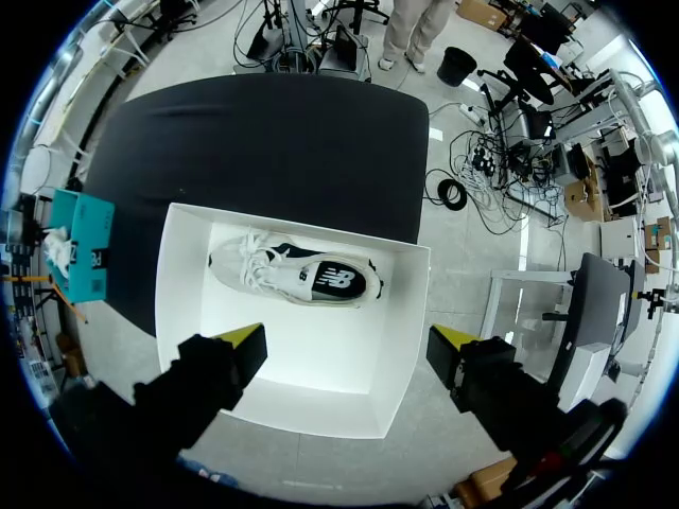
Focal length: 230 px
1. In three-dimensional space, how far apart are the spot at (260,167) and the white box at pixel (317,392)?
roughly 46.0 centimeters
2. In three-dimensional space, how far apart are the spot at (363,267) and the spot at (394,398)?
roughly 20.9 centimeters
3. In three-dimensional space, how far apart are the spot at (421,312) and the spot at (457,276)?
roughly 109.7 centimeters
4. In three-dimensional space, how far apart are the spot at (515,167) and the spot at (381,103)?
roughly 135.0 centimeters
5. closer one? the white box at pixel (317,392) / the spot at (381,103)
the white box at pixel (317,392)
